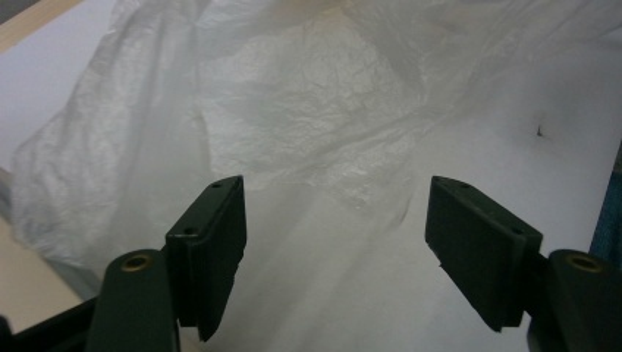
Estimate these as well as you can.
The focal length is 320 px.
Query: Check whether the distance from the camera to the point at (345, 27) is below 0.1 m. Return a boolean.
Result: False
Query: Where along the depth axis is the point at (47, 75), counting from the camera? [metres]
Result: Around 0.290 m.
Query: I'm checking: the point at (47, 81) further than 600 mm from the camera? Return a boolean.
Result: False
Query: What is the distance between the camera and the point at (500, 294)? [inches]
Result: The camera is 2.8 in from the point at (500, 294).
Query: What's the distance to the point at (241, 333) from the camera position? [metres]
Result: 0.169 m or so.
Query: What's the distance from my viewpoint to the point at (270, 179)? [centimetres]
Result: Around 21.7 cm.
